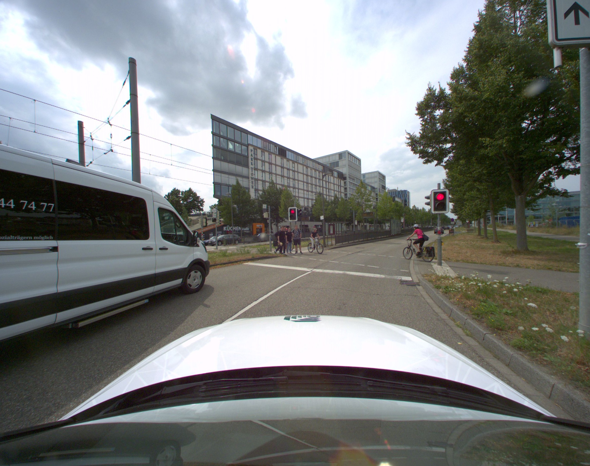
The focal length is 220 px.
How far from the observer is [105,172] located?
11.0ft

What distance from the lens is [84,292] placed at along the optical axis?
290 cm

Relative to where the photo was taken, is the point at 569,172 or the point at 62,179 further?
the point at 569,172

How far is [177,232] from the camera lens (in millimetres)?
5000

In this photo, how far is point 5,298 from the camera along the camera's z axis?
227 centimetres

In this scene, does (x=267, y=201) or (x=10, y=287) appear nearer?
(x=10, y=287)

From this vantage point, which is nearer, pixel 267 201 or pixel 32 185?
pixel 32 185

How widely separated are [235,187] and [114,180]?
39.0m

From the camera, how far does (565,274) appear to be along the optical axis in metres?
6.85

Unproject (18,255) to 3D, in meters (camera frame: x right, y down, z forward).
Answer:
(-2.97, 0.25, 2.34)

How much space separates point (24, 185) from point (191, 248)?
302 cm

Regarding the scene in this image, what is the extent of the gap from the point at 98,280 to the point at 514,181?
56.8 ft

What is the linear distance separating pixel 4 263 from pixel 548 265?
13.6m

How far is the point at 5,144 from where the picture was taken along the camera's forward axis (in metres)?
2.31

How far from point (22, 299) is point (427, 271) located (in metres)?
9.38

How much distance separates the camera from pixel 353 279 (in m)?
6.84

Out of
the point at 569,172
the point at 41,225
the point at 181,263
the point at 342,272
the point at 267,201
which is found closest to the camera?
the point at 41,225

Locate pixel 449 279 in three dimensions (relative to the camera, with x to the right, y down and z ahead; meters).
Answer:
(4.17, 1.31, 6.13)

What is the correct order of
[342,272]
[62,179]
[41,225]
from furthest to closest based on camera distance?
1. [342,272]
2. [62,179]
3. [41,225]

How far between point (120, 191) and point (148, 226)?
0.77 m

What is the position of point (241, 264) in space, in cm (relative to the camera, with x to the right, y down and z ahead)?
(-257, 143, 980)

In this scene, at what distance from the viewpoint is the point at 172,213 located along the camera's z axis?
4.75 m

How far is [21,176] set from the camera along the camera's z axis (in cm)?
238
